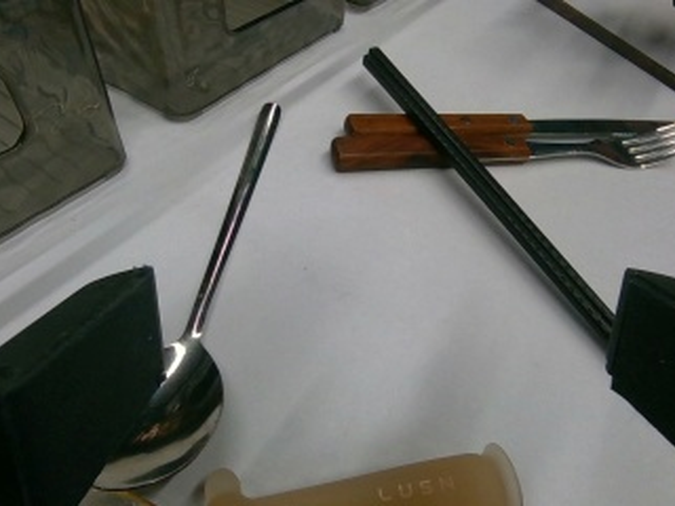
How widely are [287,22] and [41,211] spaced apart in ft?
0.520

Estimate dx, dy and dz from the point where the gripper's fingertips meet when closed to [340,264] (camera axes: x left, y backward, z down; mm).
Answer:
(10, -63, -3)

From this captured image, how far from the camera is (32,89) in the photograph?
5.86 inches

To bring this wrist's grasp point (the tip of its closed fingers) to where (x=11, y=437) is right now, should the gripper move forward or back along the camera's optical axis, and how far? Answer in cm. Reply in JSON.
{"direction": "back", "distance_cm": 6.2}

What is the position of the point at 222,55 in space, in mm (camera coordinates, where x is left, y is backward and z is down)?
(55, -220, -95)

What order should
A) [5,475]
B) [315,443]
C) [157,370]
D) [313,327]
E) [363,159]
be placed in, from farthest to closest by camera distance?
[363,159] → [313,327] → [315,443] → [157,370] → [5,475]

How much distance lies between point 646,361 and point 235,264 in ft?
0.434

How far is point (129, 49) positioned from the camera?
0.205m

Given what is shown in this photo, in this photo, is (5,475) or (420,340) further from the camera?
(420,340)

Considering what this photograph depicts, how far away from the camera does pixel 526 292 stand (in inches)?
6.99

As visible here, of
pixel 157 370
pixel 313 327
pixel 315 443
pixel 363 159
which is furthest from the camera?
pixel 363 159

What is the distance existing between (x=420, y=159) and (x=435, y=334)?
89 mm

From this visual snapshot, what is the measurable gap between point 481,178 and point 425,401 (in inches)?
4.02

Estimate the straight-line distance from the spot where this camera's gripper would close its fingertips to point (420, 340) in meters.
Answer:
0.054

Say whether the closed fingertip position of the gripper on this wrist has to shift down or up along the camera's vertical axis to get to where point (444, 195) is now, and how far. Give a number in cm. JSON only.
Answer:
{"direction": "up", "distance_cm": 3.4}

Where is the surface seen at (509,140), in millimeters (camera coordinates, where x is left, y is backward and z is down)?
(-85, -225, -56)

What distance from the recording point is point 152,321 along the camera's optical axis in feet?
0.266

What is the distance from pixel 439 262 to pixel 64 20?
15.5cm

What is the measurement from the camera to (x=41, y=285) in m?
0.158

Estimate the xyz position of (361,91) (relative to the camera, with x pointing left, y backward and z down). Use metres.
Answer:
(-0.014, -0.256, -0.090)

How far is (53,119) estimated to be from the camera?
0.160 meters

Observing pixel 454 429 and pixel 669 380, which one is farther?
pixel 454 429

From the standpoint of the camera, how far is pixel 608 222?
0.684 ft

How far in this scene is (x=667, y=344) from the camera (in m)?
0.072

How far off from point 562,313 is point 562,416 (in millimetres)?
42

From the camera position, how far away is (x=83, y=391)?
0.063m

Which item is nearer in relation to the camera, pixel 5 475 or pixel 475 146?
pixel 5 475
